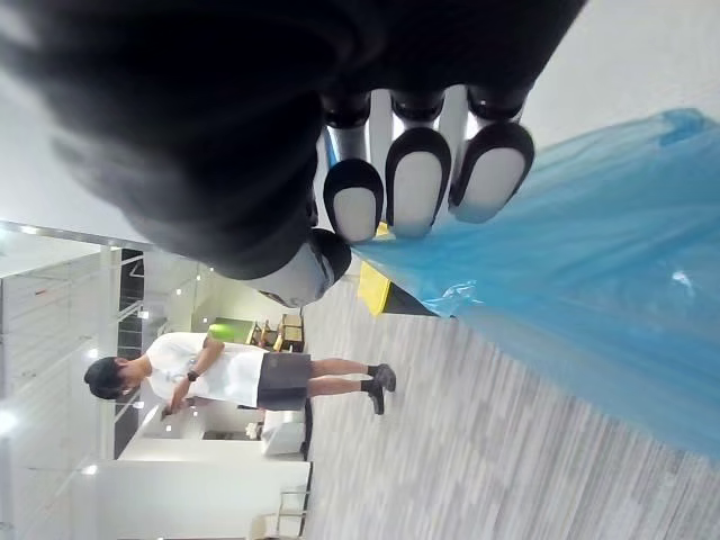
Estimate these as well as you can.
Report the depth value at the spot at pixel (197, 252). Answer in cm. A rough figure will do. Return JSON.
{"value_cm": 8}
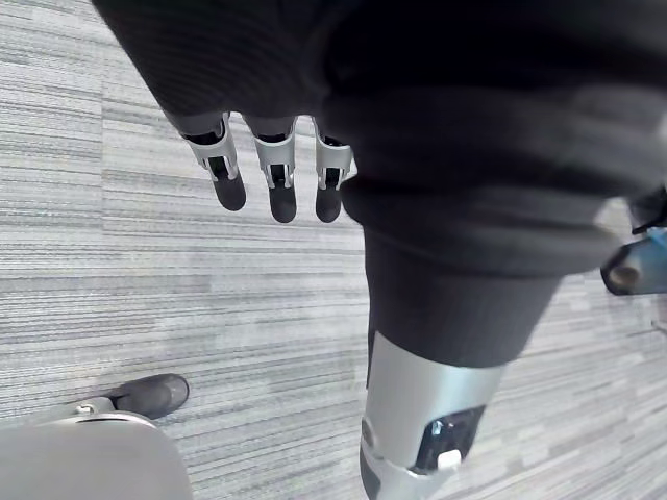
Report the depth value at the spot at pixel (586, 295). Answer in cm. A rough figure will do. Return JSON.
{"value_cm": 109}
